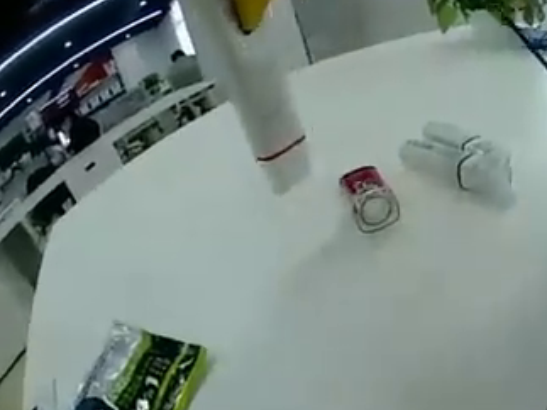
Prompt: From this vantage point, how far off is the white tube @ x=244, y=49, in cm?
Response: It's 22.0 centimetres away.

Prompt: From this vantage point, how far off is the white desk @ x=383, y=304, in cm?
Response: It's 22.3 centimetres away.

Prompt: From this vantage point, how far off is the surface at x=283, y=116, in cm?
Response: It's 24.8 centimetres away.

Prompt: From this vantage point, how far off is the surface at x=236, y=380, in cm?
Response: It's 22.1 centimetres away.

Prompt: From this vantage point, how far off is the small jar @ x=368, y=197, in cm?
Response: It's 28.6 centimetres away.

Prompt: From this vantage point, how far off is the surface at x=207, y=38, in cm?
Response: It's 21.5 centimetres away.

